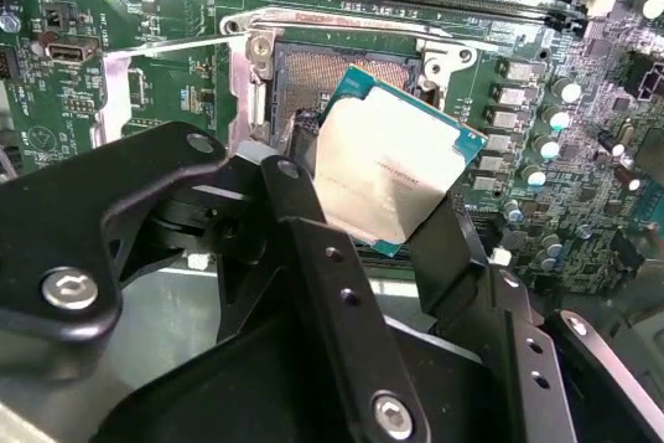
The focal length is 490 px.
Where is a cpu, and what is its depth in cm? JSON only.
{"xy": [388, 168], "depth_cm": 14.8}
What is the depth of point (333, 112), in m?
0.14
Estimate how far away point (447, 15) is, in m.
0.19
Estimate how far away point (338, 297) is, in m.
0.08
